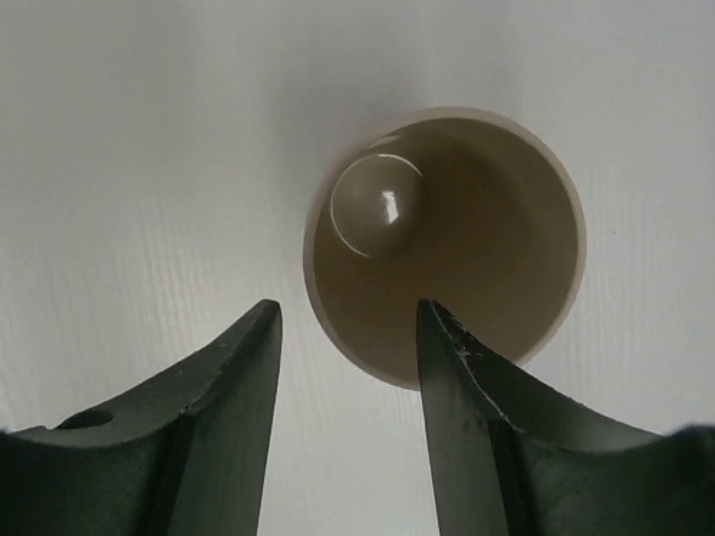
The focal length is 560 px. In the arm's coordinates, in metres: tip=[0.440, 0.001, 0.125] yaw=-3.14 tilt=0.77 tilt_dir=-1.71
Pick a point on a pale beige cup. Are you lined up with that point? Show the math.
Pale beige cup: pixel (455, 210)
Going straight down, the gripper lands at: (337, 287)
Gap right in the picture ≈ 0.055 m
Gap up in the picture ≈ 0.020 m
Picture right, in the arm's axes = (cos(yaw), sin(yaw)) = (cos(-3.14), sin(-3.14)) = (-1.000, -0.002)
Picture up, in the arm's axes = (-sin(yaw), cos(yaw)) = (0.002, -1.000)
Move = gap right × picture right + gap up × picture up = 0.055 × (-1.000, -0.002) + 0.020 × (0.002, -1.000) = (-0.055, -0.020) m
New position = tip + move = (0.440, 0.001) + (-0.055, -0.020) = (0.385, -0.019) m
Length of the move = √((-0.055)² + (-0.020)²) = 0.059 m
Lined up (within 0.02 m)? 0.059 ≥ 0.02, so no
